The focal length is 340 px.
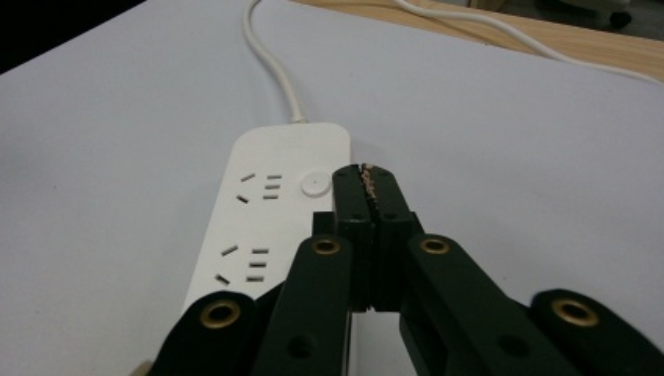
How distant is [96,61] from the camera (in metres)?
0.38

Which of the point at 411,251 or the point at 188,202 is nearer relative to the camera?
the point at 411,251

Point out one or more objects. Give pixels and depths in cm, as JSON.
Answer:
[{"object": "round button", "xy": [313, 185], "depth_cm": 16.4}]

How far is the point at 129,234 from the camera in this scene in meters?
0.20

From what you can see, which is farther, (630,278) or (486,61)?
(486,61)

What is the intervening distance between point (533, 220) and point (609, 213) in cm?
3.8

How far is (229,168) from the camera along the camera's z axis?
18.3cm

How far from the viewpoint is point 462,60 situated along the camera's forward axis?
27.8 cm

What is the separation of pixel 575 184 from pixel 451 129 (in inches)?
3.05

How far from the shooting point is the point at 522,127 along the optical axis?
0.22 meters

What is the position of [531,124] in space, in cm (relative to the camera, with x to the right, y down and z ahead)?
(13.1, -4.1, 22.1)

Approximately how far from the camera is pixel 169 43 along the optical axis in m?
0.38

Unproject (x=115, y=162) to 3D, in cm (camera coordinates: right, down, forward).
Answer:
(-16.1, -1.9, 25.2)

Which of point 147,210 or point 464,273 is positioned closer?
point 464,273

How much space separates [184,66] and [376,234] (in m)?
0.33

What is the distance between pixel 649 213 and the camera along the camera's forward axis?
6.65 inches

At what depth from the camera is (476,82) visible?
0.841ft
